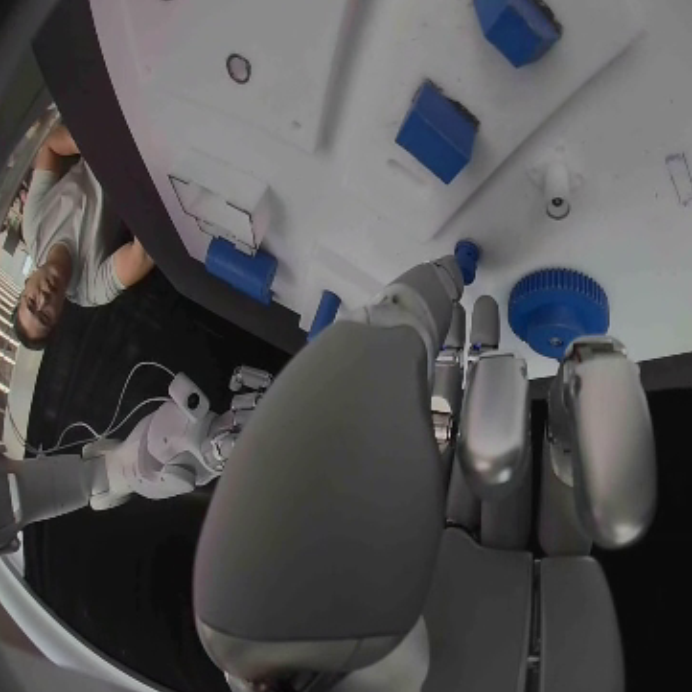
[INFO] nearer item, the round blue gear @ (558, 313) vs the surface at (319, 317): round blue gear @ (558, 313)
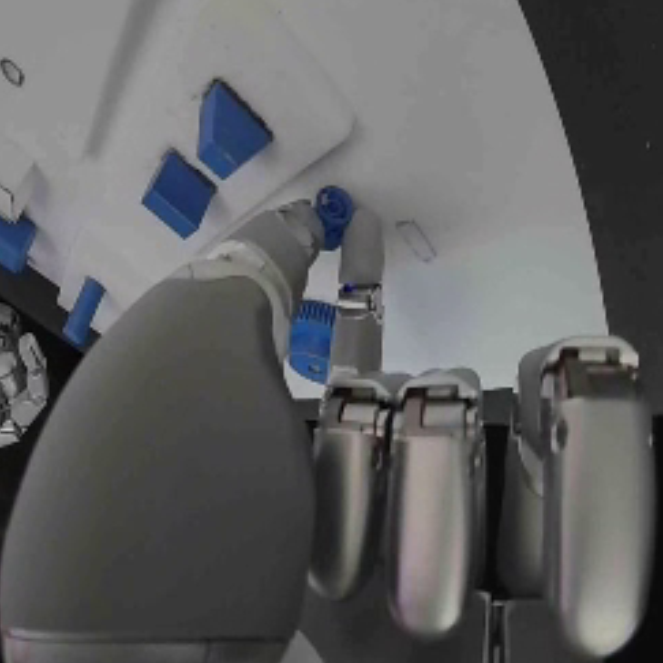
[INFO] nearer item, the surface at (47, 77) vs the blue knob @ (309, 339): surface at (47, 77)
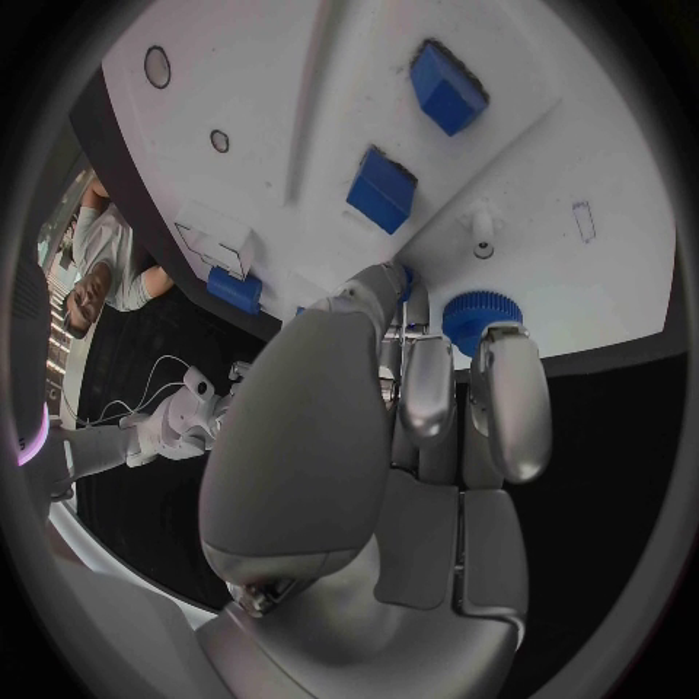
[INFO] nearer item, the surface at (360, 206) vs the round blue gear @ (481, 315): surface at (360, 206)
